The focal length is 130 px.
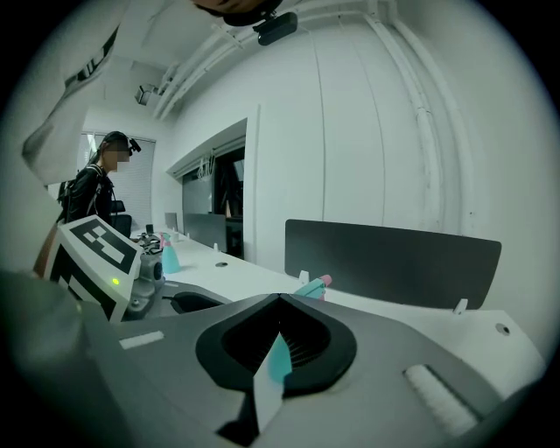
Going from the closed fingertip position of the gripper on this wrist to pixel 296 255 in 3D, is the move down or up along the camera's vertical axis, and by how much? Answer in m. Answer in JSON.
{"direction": "down", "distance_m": 0.062}

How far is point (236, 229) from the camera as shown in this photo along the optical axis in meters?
1.32

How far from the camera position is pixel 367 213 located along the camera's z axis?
1.851 feet

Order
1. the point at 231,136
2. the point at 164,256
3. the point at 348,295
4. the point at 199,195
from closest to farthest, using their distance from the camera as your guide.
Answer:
the point at 348,295 < the point at 164,256 < the point at 231,136 < the point at 199,195

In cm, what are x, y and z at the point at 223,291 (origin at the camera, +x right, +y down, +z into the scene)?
(-19.9, 23.7, 41.8)

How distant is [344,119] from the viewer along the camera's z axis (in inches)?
21.78

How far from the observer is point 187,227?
1.11 metres

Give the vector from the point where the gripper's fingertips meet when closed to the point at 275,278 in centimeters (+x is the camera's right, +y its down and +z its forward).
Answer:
(-1.2, 17.1, 42.1)

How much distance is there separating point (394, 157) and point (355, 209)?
0.32m

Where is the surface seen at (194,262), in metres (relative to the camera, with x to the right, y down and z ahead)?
(-0.457, 0.204, 0.624)

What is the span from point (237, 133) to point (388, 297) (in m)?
1.45

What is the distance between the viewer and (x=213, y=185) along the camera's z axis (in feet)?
4.59

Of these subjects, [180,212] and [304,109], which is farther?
[180,212]

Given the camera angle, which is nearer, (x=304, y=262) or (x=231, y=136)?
(x=304, y=262)

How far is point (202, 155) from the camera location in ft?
4.44

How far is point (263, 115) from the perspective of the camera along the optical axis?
77.8 cm

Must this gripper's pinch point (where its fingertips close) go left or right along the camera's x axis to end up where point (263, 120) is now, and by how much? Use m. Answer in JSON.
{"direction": "left", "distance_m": 0.105}

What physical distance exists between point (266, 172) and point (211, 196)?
966 mm

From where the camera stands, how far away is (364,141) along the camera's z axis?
527 millimetres

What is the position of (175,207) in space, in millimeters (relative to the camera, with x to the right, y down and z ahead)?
(-1885, -311, 2014)

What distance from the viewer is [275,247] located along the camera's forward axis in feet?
2.73

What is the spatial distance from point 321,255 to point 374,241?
178 mm

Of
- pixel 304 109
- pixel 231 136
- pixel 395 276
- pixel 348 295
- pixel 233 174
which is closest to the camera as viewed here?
pixel 395 276

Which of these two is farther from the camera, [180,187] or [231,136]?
[180,187]

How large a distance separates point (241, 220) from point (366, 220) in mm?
1070

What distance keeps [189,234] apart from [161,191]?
4.919ft

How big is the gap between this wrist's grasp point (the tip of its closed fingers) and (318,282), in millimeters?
92
